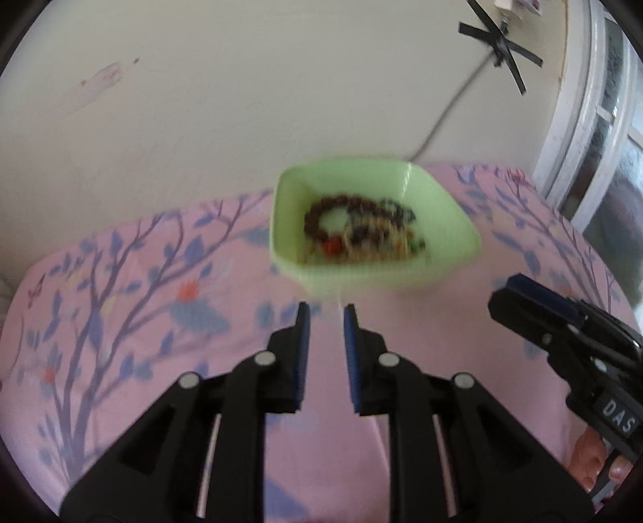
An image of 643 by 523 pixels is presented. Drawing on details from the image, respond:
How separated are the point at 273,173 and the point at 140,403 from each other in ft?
0.94

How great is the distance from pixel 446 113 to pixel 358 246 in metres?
0.24

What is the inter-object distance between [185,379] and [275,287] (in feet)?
0.49

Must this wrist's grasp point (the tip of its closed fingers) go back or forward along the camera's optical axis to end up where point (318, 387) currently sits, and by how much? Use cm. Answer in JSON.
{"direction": "forward", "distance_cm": 2.3}

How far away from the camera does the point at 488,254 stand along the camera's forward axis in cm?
23.9

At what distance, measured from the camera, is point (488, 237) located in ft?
0.85

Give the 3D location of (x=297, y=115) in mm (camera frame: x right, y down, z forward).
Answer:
(-31, -156, 245)

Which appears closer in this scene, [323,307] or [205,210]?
[323,307]

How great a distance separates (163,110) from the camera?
19.1 cm

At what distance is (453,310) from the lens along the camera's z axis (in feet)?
0.63

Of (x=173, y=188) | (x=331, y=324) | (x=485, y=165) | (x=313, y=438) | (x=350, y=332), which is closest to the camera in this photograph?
(x=350, y=332)

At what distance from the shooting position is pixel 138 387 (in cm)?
13.8

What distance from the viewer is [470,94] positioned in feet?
0.84

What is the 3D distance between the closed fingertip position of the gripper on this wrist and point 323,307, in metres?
0.07

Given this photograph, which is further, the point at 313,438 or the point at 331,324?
the point at 331,324

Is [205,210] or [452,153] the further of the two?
[452,153]

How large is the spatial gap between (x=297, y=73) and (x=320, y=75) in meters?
0.02

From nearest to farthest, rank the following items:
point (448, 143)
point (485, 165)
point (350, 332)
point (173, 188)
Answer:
point (350, 332)
point (173, 188)
point (448, 143)
point (485, 165)

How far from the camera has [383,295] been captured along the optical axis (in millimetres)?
205

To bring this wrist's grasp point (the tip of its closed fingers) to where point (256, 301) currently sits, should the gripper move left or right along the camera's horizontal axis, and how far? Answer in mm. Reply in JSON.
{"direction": "left", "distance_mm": 58}

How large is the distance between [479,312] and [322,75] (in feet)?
0.93

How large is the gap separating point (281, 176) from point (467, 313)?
0.23 metres

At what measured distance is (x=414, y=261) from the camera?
8.99 inches

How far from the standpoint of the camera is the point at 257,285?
0.707ft

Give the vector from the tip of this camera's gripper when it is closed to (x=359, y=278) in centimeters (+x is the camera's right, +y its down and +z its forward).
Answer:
(2.4, -1.9, 3.8)

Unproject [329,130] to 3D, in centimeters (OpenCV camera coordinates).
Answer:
(0.6, -14.7, 26.8)

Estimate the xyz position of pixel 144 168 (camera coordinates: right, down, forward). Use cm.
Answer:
(-21.9, -10.5, 22.9)
